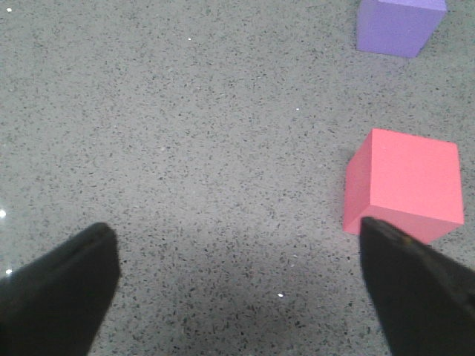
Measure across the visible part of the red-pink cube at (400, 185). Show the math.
Physical size ≈ 8.2 cm
Edges: (346, 178), (461, 193)
Size in pixels = √((461 - 346)² + (193 - 178)²) = 116 px
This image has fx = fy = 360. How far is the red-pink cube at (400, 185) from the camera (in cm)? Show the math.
Distance = focal length × physical size / size in pixels = 360 × 8.2 / 116 = 25.4 cm
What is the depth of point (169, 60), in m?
0.362
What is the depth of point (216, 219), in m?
0.287
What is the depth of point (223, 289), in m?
0.263
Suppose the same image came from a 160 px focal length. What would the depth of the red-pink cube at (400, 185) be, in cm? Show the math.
Distance = focal length × physical size / size in pixels = 160 × 8.2 / 116 = 11.3 cm
